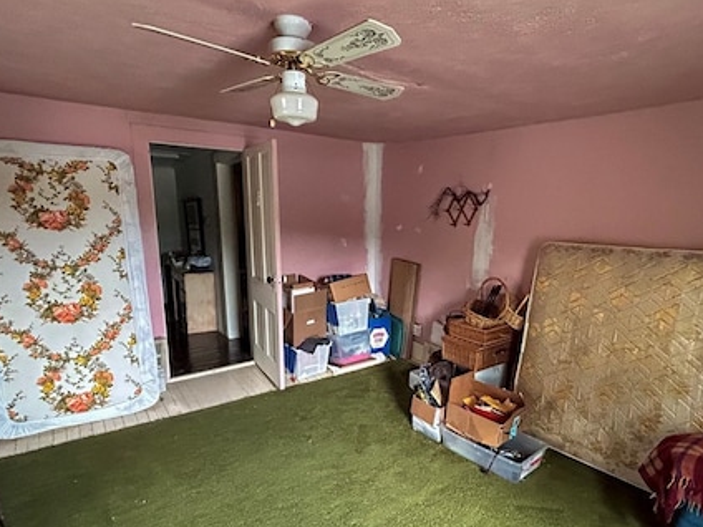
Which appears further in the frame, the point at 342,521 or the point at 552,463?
the point at 552,463

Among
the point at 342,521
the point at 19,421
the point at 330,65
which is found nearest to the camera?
the point at 330,65

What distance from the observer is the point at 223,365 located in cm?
413

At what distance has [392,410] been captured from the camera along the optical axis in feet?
10.4

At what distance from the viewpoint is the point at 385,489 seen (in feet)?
7.44

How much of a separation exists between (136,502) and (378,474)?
1.28 meters

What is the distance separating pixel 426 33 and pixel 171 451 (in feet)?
8.72

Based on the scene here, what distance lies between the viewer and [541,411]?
8.86 feet

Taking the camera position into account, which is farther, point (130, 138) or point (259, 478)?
point (130, 138)

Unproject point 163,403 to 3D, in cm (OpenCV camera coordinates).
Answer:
(-143, 110, 337)

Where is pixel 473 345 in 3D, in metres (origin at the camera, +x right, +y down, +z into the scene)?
(0.88, 0.60, 2.98)

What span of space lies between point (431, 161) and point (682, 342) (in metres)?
2.54

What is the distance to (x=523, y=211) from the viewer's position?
320 centimetres

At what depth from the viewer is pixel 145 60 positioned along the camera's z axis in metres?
2.05

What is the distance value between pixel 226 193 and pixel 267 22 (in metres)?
3.48

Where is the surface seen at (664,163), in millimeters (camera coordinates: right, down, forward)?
(1814, -570, 2415)

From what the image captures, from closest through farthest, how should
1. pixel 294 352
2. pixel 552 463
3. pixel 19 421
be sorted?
pixel 552 463 → pixel 19 421 → pixel 294 352

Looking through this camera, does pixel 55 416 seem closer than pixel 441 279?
Yes

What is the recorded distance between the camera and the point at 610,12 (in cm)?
135

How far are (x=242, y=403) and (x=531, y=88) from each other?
287 centimetres

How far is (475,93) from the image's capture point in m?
2.35

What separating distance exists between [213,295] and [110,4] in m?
4.03

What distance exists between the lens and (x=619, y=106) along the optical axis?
97.9 inches
